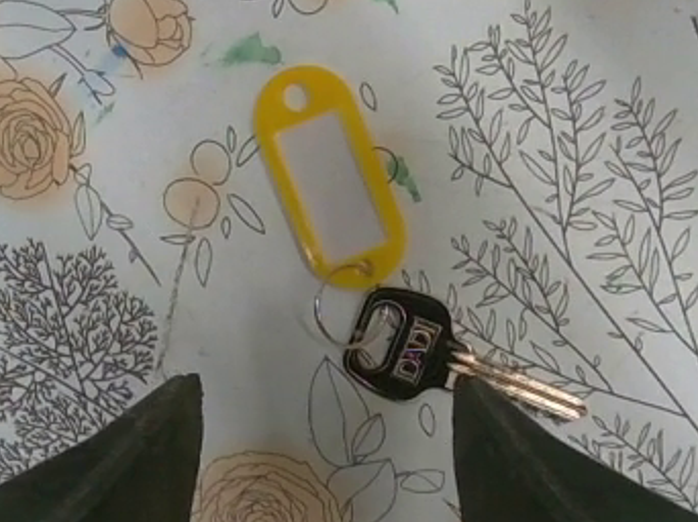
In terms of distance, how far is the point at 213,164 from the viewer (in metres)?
0.176

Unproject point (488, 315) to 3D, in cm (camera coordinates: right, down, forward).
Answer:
(3.0, 1.2, 17.4)

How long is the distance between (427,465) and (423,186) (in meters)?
0.063

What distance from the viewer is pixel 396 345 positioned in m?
0.176

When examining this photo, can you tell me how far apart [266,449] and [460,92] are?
9.0cm

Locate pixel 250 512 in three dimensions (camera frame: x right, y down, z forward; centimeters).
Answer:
(-2.3, 5.9, 18.6)

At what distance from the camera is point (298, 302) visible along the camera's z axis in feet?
0.584

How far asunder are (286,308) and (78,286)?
0.160 feet

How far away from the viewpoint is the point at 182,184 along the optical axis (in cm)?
17.7

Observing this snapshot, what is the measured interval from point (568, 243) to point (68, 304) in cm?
11.3

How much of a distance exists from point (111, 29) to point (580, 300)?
0.117 meters

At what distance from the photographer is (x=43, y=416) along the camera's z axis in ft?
0.618

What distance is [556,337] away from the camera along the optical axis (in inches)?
6.81

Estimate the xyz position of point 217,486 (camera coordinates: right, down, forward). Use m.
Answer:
(-0.031, 0.053, 0.186)

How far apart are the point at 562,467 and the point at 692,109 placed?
97 mm

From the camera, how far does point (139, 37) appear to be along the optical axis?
6.84 inches

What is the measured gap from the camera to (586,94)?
16.6 cm

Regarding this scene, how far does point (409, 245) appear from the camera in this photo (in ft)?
0.570
